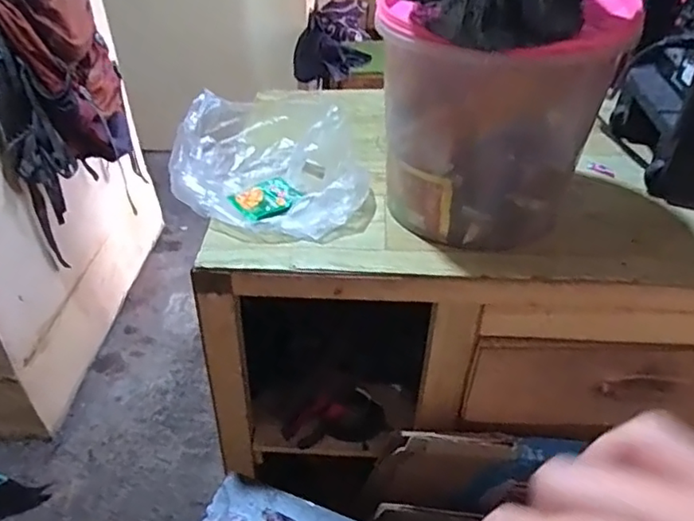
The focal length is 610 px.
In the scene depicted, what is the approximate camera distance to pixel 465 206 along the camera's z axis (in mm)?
716

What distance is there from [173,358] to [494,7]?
5.672 feet

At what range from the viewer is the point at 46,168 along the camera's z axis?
1646 mm

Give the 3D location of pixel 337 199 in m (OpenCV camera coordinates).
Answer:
(-0.015, -0.072, 0.749)

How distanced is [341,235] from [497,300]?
0.651ft

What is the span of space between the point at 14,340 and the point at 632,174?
1570 mm

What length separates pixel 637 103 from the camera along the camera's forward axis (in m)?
0.93

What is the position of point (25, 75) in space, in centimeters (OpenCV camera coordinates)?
(-85.8, -48.8, 158.6)

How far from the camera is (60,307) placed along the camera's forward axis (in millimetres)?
1882

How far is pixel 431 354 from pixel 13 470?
1581mm

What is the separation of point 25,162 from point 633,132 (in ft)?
4.82

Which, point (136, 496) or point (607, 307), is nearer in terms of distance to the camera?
point (607, 307)

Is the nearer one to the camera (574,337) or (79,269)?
(574,337)

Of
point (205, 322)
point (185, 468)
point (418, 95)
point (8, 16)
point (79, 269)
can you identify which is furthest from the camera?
point (79, 269)

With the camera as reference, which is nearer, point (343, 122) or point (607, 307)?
point (607, 307)

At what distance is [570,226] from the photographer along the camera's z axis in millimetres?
766

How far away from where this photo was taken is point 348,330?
0.91m

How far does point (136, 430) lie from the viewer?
1.80m

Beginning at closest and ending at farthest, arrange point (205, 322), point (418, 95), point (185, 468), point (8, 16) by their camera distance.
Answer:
1. point (418, 95)
2. point (205, 322)
3. point (8, 16)
4. point (185, 468)

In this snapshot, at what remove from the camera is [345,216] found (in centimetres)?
76.0

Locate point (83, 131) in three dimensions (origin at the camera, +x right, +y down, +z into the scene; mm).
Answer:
(-728, -352, 1643)

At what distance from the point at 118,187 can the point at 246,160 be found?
53.79 inches

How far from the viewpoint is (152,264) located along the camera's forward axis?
2.43 metres
